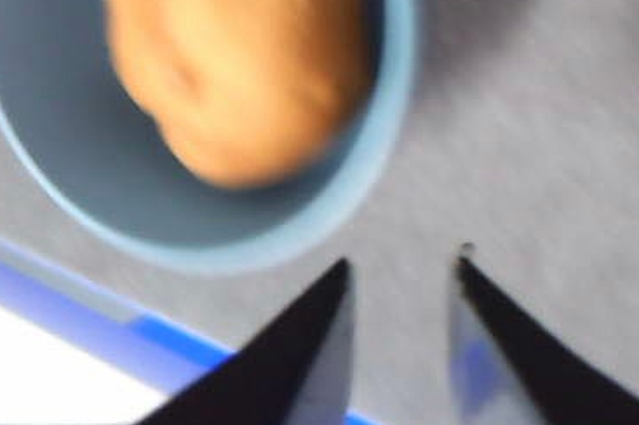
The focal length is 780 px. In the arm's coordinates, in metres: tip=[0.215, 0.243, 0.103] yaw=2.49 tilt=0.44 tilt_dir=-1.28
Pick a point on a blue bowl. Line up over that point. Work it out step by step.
Blue bowl: at (68, 119)
Going straight down, the gripper lands at: (521, 182)
Error right in the image ≈ -0.119 m
Error up in the image ≈ 0.016 m
Image right, in the arm's axes = (cos(yaw), sin(yaw)) = (cos(2.49), sin(2.49)) = (-0.795, 0.606)
Image up, in the arm's axes = (-sin(yaw), cos(yaw)) = (-0.606, -0.795)
Move = error right × image right + error up × image up = -0.119 × (-0.795, 0.606) + 0.016 × (-0.606, -0.795) = (0.085, -0.085) m
Goal = tip + move = (0.215, 0.243) + (0.085, -0.085) = (0.300, 0.158) m
Distance to move = √(0.085² + (-0.085)²) = 0.120 m
Lined up before moving (within 0.02 m)? 0.120 ≥ 0.02, so no
